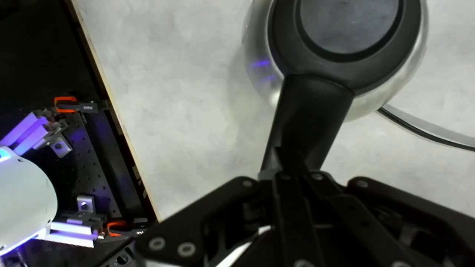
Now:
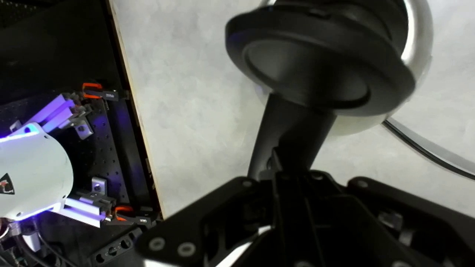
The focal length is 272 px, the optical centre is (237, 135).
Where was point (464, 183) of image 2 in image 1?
[447, 152]
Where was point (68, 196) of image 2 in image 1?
[53, 220]
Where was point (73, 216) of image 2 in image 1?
[62, 240]
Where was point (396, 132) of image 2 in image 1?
[383, 112]
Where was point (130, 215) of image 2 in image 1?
[125, 229]
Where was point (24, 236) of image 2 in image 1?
out of view
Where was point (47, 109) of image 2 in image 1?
[17, 131]
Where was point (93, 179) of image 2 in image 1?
[79, 198]
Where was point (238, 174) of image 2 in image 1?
[236, 173]
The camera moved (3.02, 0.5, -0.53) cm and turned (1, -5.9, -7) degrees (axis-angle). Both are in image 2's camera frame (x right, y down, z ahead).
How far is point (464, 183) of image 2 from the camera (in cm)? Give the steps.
In image 1: (447, 152)
Lens distortion: small
Corrected for the turn = (447, 152) rotated by (-1, 5.9, 7) degrees = (492, 188)
Parallax in x = 492 − 464 = 28 px
Pixels from centre = 492 − 237 = 255 px
Depth = (focal length × move right − pixels from centre × move ahead) / parallax = (272 × 3.02 − 255 × (-0.53)) / 28 = (821.44 − (-135.15)) / 28 = 956.59 / 28 = 34.2 cm
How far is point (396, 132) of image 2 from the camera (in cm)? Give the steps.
In image 1: (383, 112)
Lens distortion: small
Corrected for the turn = (383, 112) rotated by (-1, 5.9, 7) degrees = (423, 136)
Parallax in x = 423 − 396 = 27 px
Pixels from centre = 423 − 237 = 186 px
Depth = (focal length × move right − pixels from centre × move ahead) / parallax = (272 × 3.02 − 186 × (-0.53)) / 27 = (821.44 − (-98.58)) / 27 = 920.02 / 27 = 34.1 cm
